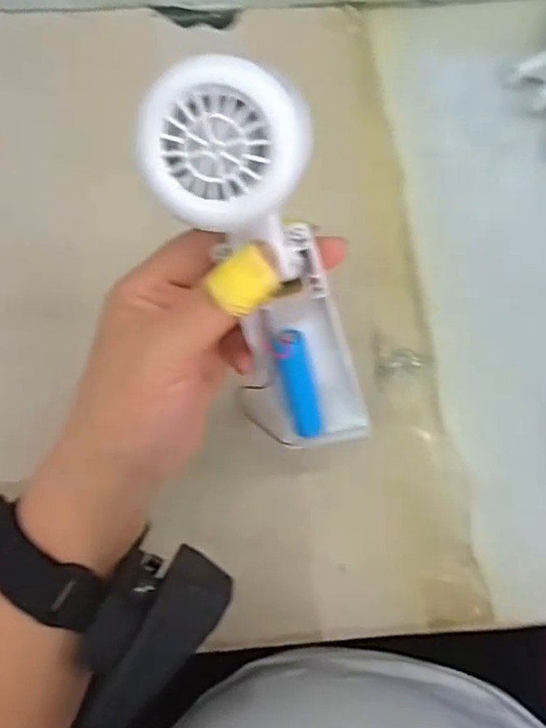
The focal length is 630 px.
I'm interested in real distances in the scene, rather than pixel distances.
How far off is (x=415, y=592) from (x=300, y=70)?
33.0cm

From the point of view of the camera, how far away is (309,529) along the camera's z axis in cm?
35.0

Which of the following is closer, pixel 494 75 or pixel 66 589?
pixel 66 589

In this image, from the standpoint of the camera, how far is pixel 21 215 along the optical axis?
1.452 ft

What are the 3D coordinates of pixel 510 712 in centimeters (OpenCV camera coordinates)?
(15.3, 22.4, 43.4)

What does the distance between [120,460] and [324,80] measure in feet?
0.980

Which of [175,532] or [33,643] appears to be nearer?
[33,643]

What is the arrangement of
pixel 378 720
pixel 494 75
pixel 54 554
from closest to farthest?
pixel 54 554 < pixel 378 720 < pixel 494 75

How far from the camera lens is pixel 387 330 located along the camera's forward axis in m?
0.375

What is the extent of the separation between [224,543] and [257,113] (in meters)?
0.230

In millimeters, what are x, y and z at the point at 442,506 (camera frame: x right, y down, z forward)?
(92, 76, 353)

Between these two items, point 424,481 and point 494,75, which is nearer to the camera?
point 424,481

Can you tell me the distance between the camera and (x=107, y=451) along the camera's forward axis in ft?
0.791

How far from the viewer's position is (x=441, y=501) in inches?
13.89

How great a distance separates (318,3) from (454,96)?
4.66 inches

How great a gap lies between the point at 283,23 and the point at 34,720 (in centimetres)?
42.4

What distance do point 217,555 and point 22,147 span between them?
1.016 ft

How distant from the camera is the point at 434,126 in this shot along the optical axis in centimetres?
41.2

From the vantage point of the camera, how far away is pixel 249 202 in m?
0.213

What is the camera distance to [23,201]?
442mm

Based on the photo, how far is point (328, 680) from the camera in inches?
15.64

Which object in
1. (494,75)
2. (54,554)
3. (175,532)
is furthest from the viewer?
(494,75)

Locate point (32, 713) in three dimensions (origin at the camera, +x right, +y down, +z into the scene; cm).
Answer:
(-9.6, 13.8, 25.8)
